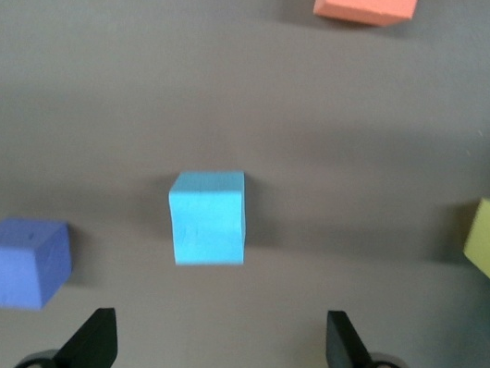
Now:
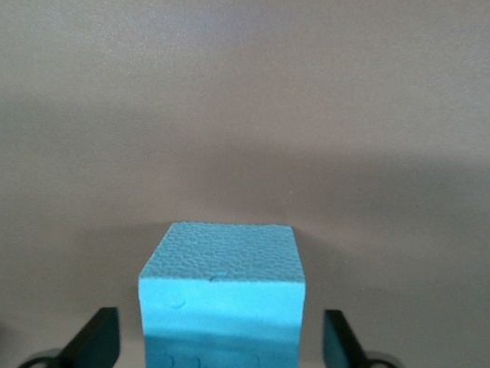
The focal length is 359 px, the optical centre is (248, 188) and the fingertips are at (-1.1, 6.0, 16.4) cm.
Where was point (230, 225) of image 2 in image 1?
[211, 171]
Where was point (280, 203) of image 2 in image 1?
[237, 159]
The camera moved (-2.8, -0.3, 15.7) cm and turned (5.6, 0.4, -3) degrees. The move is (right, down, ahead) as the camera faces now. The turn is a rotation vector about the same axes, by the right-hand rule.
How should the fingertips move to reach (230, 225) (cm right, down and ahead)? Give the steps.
In image 1: (211, 171)
Lens distortion: small
Without the rotation = (211, 171) rotated by (-5.6, -0.4, 3) degrees = (208, 204)
Parallax in x = 208 - 230 = -22 px
Pixels from centre = 208 - 248 = -40 px
Depth = (focal length * move right - pixels from centre * move ahead) / parallax = (359 * (-2.8) - (-40) * 15.7) / (-22) = (-1005.2 - (-628)) / (-22) = -377.2 / (-22) = 17.1 cm
Right of the camera = (x - centre x) * depth / focal length = (230 - 248) * 17.1 / 359 = -0.9 cm
Down from the camera = (y - centre y) * depth / focal length = (225 - 188) * 17.1 / 359 = 1.8 cm
From the fingertips = (right, down, depth) - fingertips = (-0.9, 1.8, 17.1) - (-1.1, 6.0, 16.4) = (0.2, -4.2, 0.7) cm
Is that point where the fingertips would close? no
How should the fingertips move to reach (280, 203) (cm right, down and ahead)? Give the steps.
In image 1: (237, 159)
Lens distortion: small
Without the rotation = (237, 159) rotated by (-5.6, -0.4, 3) degrees = (235, 194)
Parallax in x = 235 - 280 = -45 px
Pixels from centre = 235 - 248 = -13 px
Depth = (focal length * move right - pixels from centre * move ahead) / parallax = (359 * (-2.8) - (-13) * 15.7) / (-45) = (-1005.2 - (-204.1)) / (-45) = -801.1 / (-45) = 17.8 cm
Right of the camera = (x - centre x) * depth / focal length = (280 - 248) * 17.8 / 359 = 1.6 cm
Down from the camera = (y - centre y) * depth / focal length = (203 - 188) * 17.8 / 359 = 0.7 cm
From the fingertips = (right, down, depth) - fingertips = (1.6, 0.7, 17.8) - (-1.1, 6.0, 16.4) = (2.7, -5.3, 1.4) cm
Is that point where the fingertips would close? no
